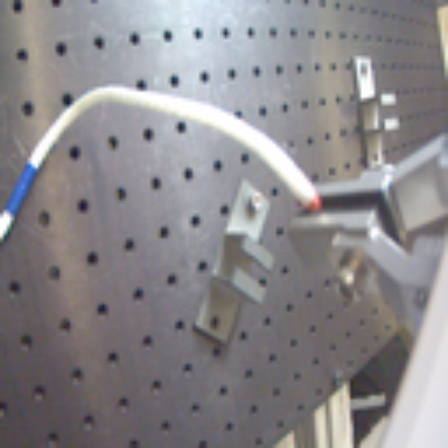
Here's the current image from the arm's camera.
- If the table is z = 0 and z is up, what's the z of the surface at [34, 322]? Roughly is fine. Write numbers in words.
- Zero centimetres.
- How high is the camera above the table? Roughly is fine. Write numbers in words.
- Twenty-two centimetres.
